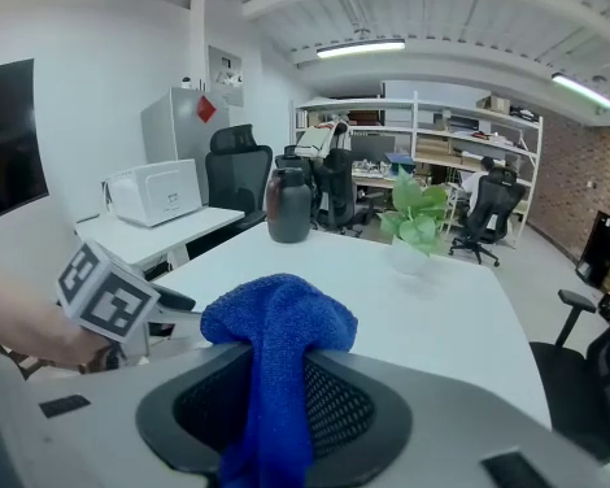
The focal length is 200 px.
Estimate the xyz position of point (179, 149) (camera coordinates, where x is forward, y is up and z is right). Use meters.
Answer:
(1.048, 0.623, -0.796)

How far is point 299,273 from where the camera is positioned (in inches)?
17.95

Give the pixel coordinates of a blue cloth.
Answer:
[278, 335]

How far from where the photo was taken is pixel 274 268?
47.6 cm

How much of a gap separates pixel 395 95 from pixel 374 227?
3858 mm

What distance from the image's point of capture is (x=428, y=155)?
253.0 cm

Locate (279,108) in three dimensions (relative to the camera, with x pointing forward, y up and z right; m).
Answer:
(2.721, 2.138, -0.347)

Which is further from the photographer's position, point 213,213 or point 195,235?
point 213,213

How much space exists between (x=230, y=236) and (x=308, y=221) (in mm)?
437

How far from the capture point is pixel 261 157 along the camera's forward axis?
1.12m

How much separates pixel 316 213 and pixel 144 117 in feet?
5.63

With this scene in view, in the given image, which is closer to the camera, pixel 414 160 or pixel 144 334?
pixel 144 334

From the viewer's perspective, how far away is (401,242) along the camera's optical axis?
0.43m

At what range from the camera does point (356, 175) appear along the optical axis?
2247 mm

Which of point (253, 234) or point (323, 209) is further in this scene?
point (323, 209)

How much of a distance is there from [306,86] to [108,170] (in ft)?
12.44

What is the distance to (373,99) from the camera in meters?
2.53

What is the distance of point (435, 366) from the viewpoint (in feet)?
0.79
